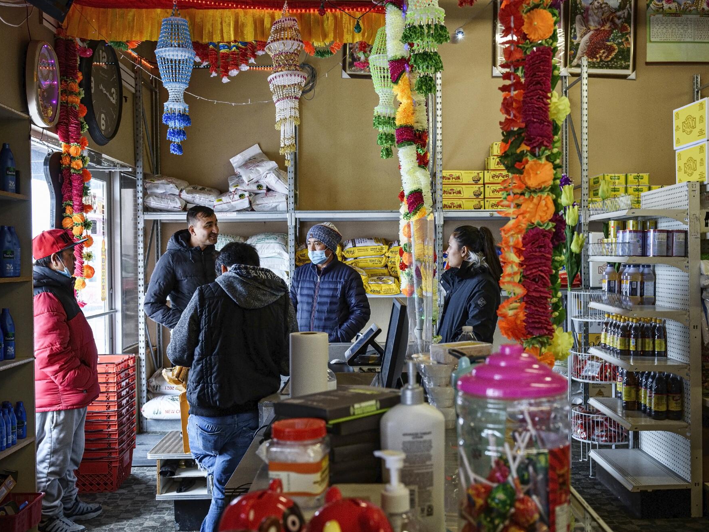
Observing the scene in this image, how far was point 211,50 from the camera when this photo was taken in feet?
16.6

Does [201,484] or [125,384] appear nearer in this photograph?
[201,484]

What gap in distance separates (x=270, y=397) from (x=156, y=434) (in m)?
3.64

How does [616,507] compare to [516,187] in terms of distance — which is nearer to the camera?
[516,187]

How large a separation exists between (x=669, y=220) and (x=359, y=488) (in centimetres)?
390

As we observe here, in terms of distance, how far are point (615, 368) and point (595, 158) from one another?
92.8 inches

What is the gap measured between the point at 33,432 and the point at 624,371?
3.80 meters

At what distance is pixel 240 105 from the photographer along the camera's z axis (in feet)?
20.3

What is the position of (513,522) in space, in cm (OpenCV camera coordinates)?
(27, 43, 107)

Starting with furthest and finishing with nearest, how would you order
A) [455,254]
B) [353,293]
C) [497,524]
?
[353,293] → [455,254] → [497,524]

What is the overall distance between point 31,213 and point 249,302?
1303 mm

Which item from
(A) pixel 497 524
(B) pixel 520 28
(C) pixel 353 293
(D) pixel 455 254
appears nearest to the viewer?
(A) pixel 497 524

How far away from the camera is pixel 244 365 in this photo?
305 cm

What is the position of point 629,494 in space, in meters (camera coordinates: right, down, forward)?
(1.82, 1.51, 4.21)

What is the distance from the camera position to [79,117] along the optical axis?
427cm

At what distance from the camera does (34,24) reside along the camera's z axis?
3.94m

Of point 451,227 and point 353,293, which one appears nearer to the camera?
point 353,293

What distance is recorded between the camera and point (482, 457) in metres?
1.14

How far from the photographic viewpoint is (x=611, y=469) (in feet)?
14.4

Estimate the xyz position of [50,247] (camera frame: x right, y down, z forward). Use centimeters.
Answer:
(-176, -11, 363)

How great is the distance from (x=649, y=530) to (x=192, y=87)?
530 cm

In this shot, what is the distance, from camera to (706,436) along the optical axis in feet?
14.1

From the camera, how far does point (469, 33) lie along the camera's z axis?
20.5ft
